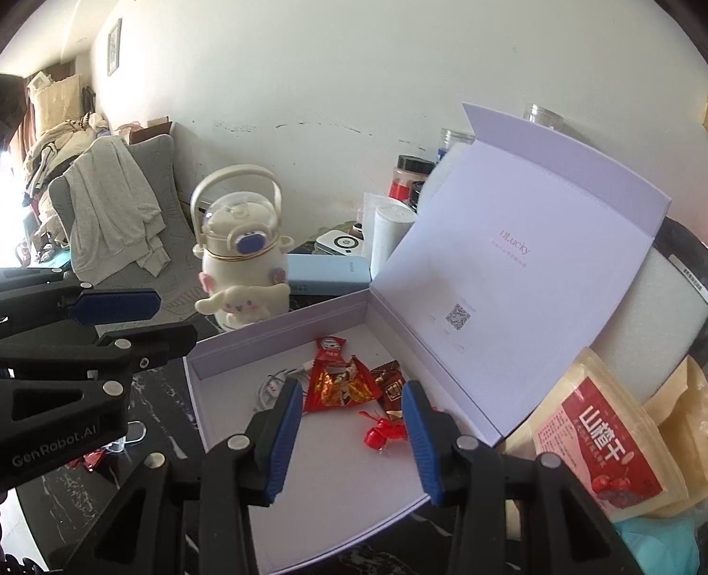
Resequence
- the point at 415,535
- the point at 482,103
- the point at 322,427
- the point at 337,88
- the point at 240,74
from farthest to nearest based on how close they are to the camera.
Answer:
the point at 240,74 > the point at 337,88 > the point at 482,103 > the point at 322,427 > the point at 415,535

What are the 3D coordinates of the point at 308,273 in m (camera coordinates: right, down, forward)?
(-0.064, -0.020, 0.406)

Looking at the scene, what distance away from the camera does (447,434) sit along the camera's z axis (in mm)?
79

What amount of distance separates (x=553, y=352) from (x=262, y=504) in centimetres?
23.1

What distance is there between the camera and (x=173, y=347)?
118 millimetres

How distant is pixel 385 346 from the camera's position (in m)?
0.342

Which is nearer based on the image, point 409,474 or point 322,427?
point 409,474

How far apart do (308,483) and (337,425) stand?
2.60 inches

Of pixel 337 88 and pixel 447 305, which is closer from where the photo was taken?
pixel 447 305

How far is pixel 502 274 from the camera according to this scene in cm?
23.9

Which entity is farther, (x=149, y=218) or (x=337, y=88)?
(x=149, y=218)

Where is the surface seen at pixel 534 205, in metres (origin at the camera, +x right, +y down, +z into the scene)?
(0.169, -0.080, 0.229)

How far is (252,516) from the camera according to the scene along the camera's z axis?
0.180 metres

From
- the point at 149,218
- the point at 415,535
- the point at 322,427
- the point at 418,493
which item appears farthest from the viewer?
the point at 149,218

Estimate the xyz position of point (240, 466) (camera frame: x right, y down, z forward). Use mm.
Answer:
(-32, 49, 65)

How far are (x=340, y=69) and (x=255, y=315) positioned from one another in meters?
0.489

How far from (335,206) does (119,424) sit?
601 millimetres

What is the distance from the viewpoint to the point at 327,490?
0.208 metres

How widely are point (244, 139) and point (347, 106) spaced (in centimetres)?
33.7

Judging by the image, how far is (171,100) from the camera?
76.6 centimetres

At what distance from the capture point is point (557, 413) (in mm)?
149

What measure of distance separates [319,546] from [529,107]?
21.61 inches

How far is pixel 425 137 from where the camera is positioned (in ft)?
1.438
